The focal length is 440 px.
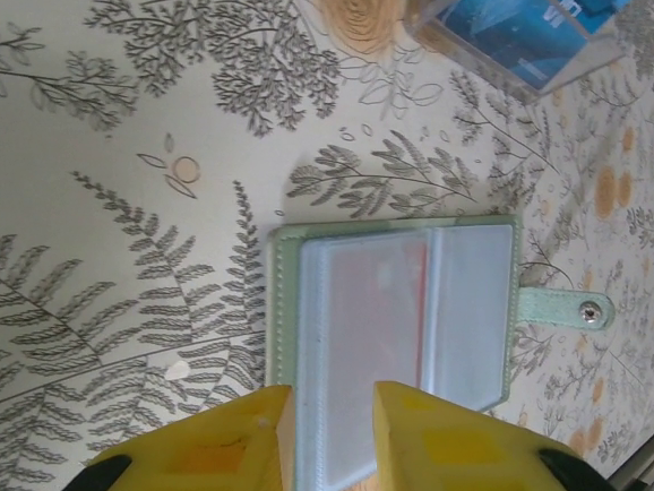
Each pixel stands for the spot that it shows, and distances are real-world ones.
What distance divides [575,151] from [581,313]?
0.361ft

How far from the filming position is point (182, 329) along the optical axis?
0.13 m

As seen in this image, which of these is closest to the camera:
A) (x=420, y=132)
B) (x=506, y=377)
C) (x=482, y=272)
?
(x=420, y=132)

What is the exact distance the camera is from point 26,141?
9.9 centimetres

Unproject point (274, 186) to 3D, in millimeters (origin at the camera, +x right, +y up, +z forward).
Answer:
(-17, 19, 142)

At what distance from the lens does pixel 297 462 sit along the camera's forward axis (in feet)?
0.49

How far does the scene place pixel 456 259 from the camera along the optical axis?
19.7cm

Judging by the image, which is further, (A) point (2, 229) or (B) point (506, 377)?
(B) point (506, 377)

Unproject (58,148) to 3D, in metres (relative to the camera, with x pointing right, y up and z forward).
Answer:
(-0.064, 0.023, 0.103)

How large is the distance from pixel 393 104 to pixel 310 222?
0.197 ft

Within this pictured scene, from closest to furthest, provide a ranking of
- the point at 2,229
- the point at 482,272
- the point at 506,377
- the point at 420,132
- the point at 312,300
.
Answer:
1. the point at 2,229
2. the point at 312,300
3. the point at 420,132
4. the point at 482,272
5. the point at 506,377

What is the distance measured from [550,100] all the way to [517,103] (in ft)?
0.13

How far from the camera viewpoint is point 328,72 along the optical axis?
0.15 meters

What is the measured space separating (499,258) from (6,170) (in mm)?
202

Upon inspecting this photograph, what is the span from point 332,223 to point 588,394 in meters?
0.31

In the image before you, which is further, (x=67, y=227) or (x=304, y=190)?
(x=304, y=190)

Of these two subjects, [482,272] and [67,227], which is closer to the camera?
[67,227]

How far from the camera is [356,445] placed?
16.7cm

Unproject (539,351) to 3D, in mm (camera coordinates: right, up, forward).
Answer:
(136, -68, 281)

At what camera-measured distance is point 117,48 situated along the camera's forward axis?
4.29 inches

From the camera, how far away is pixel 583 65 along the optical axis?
0.21m

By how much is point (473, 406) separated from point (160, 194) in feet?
0.60

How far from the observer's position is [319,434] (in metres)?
0.15
